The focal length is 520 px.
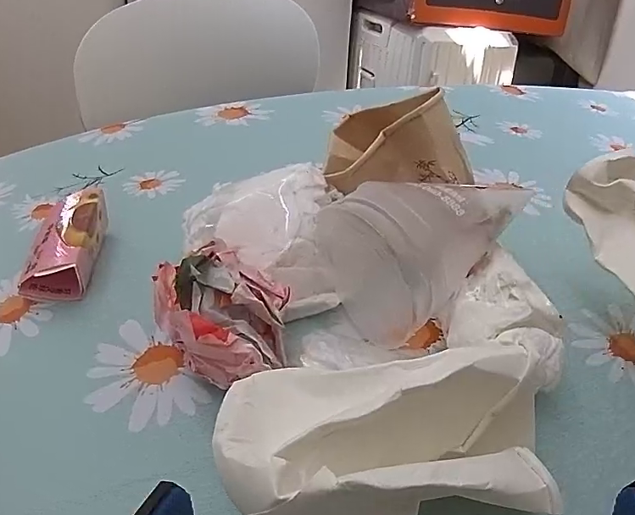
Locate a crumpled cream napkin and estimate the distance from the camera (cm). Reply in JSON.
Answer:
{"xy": [386, 459], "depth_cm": 12.4}

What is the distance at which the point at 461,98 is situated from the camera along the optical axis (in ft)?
1.63

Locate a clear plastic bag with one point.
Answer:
(403,247)

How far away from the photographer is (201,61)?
0.78 meters

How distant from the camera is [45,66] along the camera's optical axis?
1.00 meters

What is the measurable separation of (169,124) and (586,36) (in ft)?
3.79

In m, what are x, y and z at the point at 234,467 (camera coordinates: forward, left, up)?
(0.117, 0.021, -0.049)

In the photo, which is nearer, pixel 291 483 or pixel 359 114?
pixel 291 483

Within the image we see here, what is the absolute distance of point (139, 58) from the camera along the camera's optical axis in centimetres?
74.8

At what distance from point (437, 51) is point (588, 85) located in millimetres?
493

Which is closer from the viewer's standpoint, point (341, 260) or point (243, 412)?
point (243, 412)

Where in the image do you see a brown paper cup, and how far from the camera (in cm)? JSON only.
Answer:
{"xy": [394, 146], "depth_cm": 23.8}

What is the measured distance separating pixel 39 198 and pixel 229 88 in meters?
0.53

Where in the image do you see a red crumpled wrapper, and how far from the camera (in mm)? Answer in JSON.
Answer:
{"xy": [216, 315], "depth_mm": 178}

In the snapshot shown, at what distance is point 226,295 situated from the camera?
0.590 feet

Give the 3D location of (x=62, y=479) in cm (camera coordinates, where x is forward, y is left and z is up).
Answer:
(16.1, 9.5, -7.4)

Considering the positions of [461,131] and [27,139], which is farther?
[27,139]

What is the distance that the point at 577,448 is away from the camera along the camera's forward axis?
16.9cm

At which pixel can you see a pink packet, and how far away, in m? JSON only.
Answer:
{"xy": [68, 247], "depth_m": 0.236}

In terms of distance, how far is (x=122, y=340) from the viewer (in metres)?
0.22

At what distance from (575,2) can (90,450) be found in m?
1.41

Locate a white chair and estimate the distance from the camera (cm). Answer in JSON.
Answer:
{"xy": [199, 52], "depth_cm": 77.5}

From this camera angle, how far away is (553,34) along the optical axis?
43.74 inches
